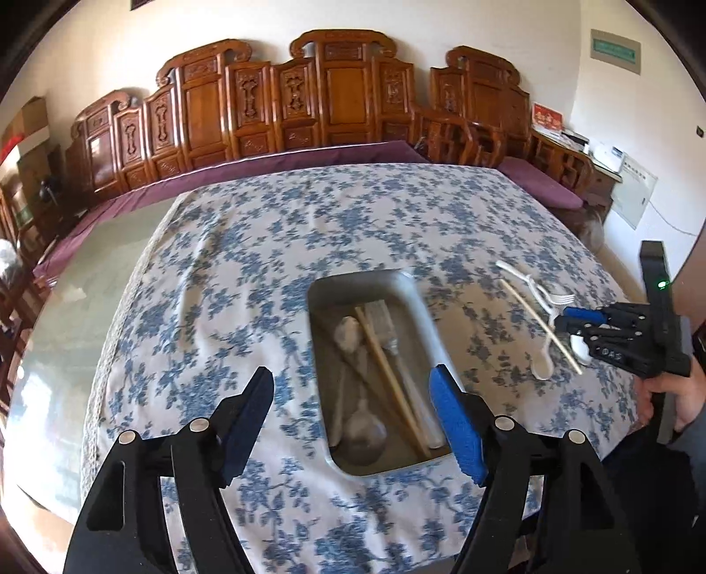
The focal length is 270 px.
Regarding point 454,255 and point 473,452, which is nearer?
point 473,452

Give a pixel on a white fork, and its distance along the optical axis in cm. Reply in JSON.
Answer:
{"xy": [532, 285], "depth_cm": 36.2}

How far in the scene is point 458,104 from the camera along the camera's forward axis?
1.11 m

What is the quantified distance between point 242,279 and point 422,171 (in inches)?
21.91

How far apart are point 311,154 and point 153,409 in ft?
3.74

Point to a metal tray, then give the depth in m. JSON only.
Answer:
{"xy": [415, 305], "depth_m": 0.304}

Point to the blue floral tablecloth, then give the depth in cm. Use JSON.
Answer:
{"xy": [274, 247], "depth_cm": 42.2}

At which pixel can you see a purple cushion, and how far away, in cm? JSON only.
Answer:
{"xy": [309, 152], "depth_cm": 108.7}

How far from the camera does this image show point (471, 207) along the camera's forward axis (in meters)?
0.54

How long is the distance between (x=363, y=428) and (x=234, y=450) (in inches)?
7.27

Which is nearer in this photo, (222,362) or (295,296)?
(222,362)

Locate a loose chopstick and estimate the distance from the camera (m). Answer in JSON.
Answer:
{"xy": [538, 325], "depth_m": 0.323}

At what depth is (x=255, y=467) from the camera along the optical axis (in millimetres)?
209

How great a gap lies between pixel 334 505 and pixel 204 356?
0.727 ft

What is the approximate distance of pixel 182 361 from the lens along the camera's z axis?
11.13 inches

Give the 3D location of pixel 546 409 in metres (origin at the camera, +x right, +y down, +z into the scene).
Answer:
(0.228, 0.127, 0.240)

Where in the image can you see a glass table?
(102,274)

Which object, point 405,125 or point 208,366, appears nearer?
point 208,366

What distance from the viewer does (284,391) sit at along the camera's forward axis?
0.27 meters

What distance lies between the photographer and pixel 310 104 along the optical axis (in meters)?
1.04

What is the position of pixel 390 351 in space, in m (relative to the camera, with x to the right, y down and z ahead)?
(0.042, 0.057, 0.297)

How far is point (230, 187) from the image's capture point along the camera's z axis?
60.5 centimetres

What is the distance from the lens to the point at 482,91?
1.06 m
